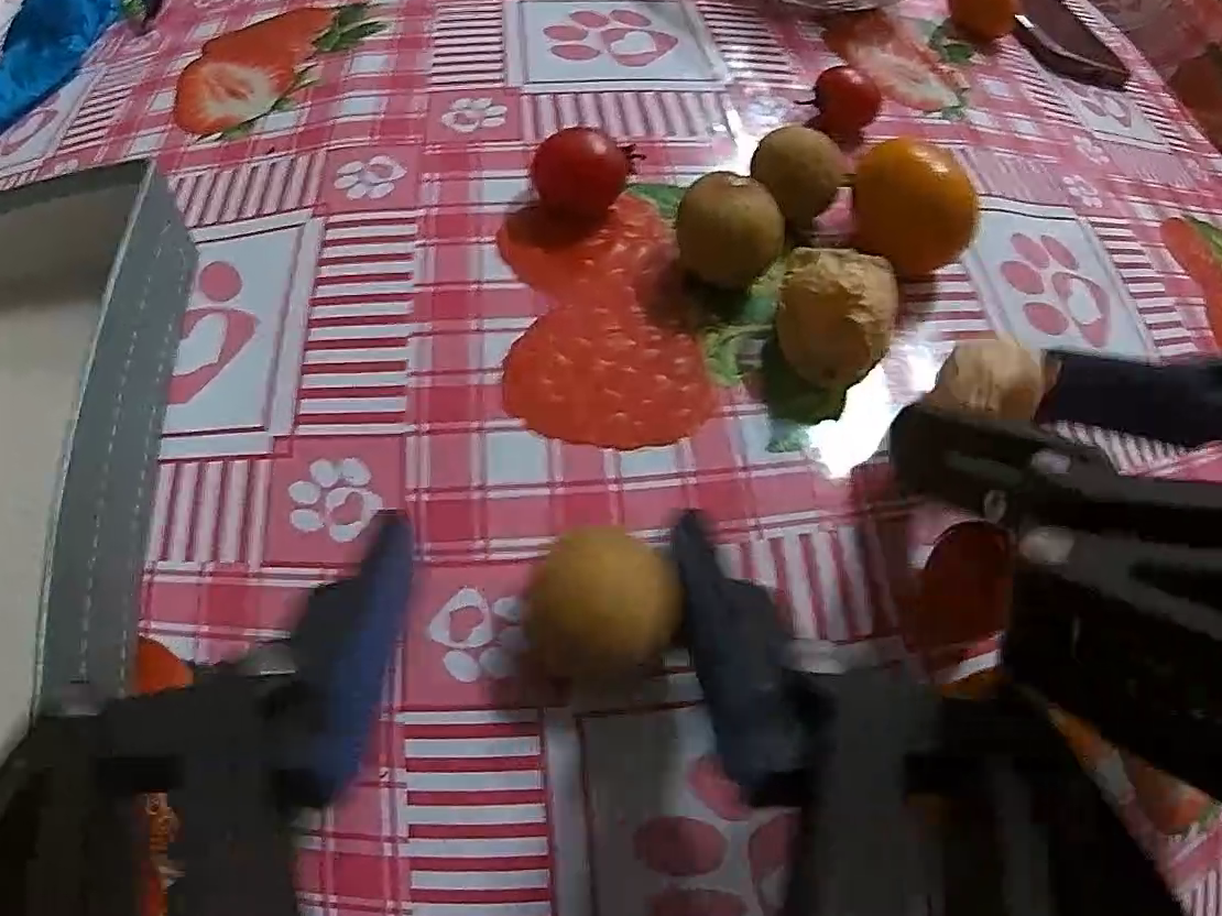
Edge to edge, the red tomato located at (582, 167) spans 23 millimeters.
The span of the round yellow-brown fruit located at (607, 600) from edge to edge is 25 millimeters.
Along the camera's viewing axis, the red tomato located at (582, 167) is 158 millimeters out.
